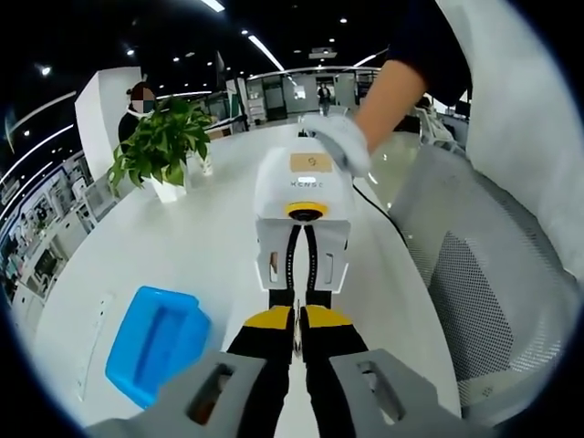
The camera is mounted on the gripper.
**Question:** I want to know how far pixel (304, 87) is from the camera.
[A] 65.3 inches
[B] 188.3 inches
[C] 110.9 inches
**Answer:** B

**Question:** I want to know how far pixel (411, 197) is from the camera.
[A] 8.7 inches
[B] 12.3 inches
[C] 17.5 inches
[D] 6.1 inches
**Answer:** B

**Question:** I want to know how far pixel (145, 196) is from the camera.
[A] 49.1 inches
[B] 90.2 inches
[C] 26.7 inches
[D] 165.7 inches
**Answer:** C

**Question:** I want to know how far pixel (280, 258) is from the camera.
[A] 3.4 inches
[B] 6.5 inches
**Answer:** B

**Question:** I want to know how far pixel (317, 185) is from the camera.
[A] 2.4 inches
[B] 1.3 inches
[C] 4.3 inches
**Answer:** C

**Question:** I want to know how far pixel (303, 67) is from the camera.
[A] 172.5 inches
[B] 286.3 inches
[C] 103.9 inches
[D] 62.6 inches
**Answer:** A

